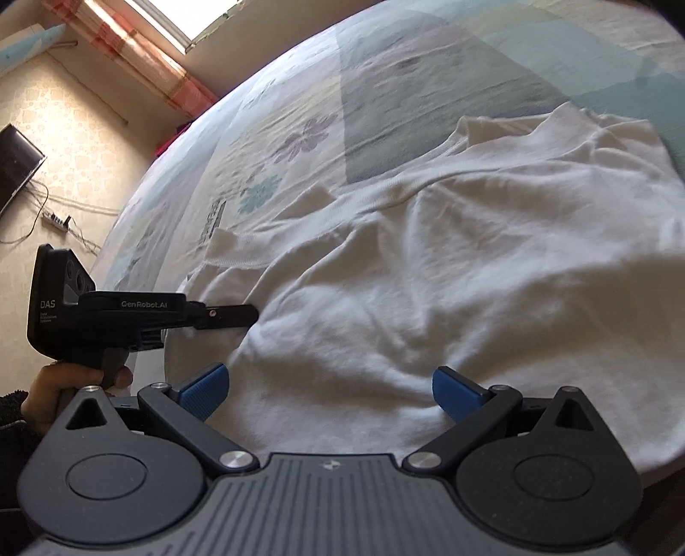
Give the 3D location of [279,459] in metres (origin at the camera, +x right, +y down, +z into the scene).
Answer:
(-0.011, 0.034, 0.061)

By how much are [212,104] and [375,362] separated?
2.528m

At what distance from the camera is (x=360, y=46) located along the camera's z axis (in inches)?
21.86

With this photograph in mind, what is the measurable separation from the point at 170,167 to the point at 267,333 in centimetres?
101.0

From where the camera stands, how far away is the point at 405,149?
0.279 metres

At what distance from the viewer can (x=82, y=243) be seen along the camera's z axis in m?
1.487

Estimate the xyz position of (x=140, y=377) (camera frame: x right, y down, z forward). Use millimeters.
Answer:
(-248, 103, 356)

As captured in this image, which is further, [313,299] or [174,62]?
[174,62]

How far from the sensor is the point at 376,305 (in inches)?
8.14

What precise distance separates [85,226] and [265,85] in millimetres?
1510

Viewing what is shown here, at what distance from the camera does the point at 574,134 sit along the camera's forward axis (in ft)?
0.543

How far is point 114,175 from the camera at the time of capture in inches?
68.60

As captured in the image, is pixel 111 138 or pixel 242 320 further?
pixel 111 138

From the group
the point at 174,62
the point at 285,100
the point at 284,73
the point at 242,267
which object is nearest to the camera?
the point at 242,267

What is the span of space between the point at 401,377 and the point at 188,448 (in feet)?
0.422

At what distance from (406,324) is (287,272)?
11.9 centimetres

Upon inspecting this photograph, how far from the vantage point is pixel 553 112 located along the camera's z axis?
0.605ft

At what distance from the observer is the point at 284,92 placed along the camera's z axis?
2.081 feet

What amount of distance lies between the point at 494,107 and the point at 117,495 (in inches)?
13.93

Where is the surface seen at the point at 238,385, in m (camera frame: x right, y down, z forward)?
(-0.073, 0.068, 0.239)

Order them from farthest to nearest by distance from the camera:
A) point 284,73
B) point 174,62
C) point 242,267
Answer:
point 174,62, point 284,73, point 242,267

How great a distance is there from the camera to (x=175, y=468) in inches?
2.13

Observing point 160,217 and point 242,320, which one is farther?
point 160,217
